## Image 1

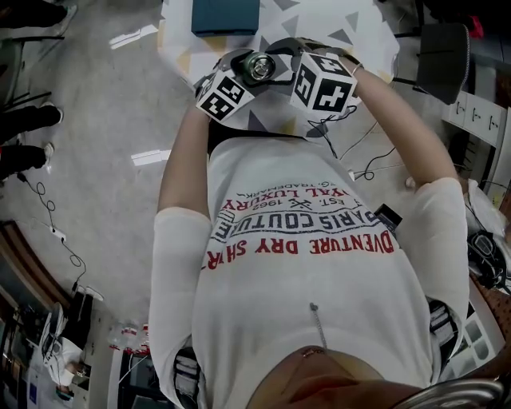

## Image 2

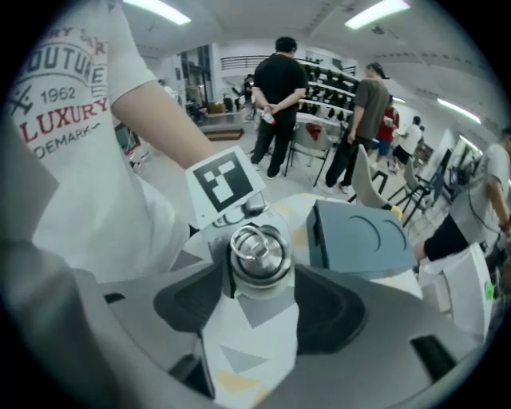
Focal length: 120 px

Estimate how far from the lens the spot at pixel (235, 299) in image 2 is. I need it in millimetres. 175mm
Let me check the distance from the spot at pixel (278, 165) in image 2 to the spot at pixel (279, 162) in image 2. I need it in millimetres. 51mm
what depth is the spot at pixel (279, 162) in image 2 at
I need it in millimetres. 1462mm
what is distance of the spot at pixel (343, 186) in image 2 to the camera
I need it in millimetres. 1546mm
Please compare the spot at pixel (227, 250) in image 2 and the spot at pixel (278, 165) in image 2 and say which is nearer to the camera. The spot at pixel (227, 250) in image 2
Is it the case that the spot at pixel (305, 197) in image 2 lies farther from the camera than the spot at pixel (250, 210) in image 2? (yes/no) Yes
